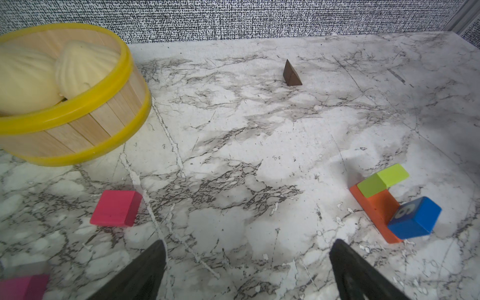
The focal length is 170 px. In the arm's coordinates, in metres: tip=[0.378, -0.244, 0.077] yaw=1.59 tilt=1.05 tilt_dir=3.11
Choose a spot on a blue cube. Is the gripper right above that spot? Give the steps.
Blue cube: at (412, 222)
Spot straight below the gripper: (239, 259)
Offset right in the image ≈ 0.141 m
Offset up in the image ≈ 0.021 m
Image right, in the arm's axes = (cos(yaw), sin(yaw)) = (cos(1.59), sin(1.59)) = (-0.019, 1.000)
Image up, in the arm's axes = (-sin(yaw), cos(yaw)) = (-1.000, -0.019)
Move = offset right × image right + offset up × image up = 0.141 × (-0.019, 1.000) + 0.021 × (-1.000, -0.019) = (-0.024, 0.141) m
New position = tip + move = (0.378, -0.244) + (-0.024, 0.141) = (0.354, -0.103) m
Distance to move = √((-0.024)² + 0.141²) = 0.143 m
Lined up (within 0.02 m)? 0.143 ≥ 0.02, so no
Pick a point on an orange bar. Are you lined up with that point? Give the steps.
Orange bar: at (380, 205)
Spot straight below the gripper: (239, 259)
Offset right in the image ≈ 0.144 m
Offset up in the image ≈ 0.042 m
Image right, in the arm's axes = (cos(yaw), sin(yaw)) = (cos(1.59), sin(1.59)) = (-0.019, 1.000)
Image up, in the arm's axes = (-sin(yaw), cos(yaw)) = (-1.000, -0.019)
Move = offset right × image right + offset up × image up = 0.144 × (-0.019, 1.000) + 0.042 × (-1.000, -0.019) = (-0.045, 0.143) m
New position = tip + move = (0.378, -0.244) + (-0.045, 0.143) = (0.333, -0.101) m
Distance to move = √((-0.045)² + 0.143²) = 0.150 m
Lined up (within 0.02 m)? 0.150 ≥ 0.02, so no
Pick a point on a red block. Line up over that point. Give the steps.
Red block: at (115, 211)
Spot straight below the gripper: (239, 259)
Offset right in the image ≈ -0.115 m
Offset up in the image ≈ 0.036 m
Image right, in the arm's axes = (cos(yaw), sin(yaw)) = (cos(1.59), sin(1.59)) = (-0.019, 1.000)
Image up, in the arm's axes = (-sin(yaw), cos(yaw)) = (-1.000, -0.019)
Move = offset right × image right + offset up × image up = -0.115 × (-0.019, 1.000) + 0.036 × (-1.000, -0.019) = (-0.034, -0.116) m
New position = tip + move = (0.378, -0.244) + (-0.034, -0.116) = (0.344, -0.360) m
Distance to move = √((-0.034)² + (-0.116)²) = 0.121 m
Lined up already (within 0.02 m)? 0.121 ≥ 0.02, so no
